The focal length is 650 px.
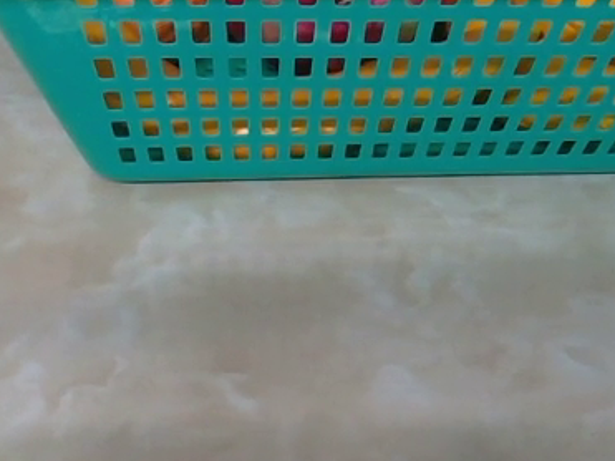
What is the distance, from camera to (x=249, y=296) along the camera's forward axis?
0.732ft

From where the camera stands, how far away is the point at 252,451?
0.180 meters

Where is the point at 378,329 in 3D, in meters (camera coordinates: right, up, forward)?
(0.024, -0.033, 0.215)

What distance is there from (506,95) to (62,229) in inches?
6.74

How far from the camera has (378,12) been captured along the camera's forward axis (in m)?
0.200

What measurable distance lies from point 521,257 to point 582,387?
0.189 feet

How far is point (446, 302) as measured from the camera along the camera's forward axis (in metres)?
0.224

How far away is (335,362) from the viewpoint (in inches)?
8.02

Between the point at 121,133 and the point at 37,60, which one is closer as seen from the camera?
the point at 37,60

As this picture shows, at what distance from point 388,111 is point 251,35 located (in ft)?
0.198

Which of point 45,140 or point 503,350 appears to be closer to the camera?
point 503,350

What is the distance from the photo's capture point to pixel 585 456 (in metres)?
0.182

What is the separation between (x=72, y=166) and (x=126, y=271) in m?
0.068

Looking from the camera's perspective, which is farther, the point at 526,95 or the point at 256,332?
the point at 526,95

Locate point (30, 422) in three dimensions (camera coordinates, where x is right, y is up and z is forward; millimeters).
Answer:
(-81, -56, 183)

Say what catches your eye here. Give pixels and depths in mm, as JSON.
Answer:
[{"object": "teal slotted plastic basket", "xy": [431, 80], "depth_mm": 228}]

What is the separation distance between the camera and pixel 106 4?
191 mm

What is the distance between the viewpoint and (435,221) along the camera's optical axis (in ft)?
0.839
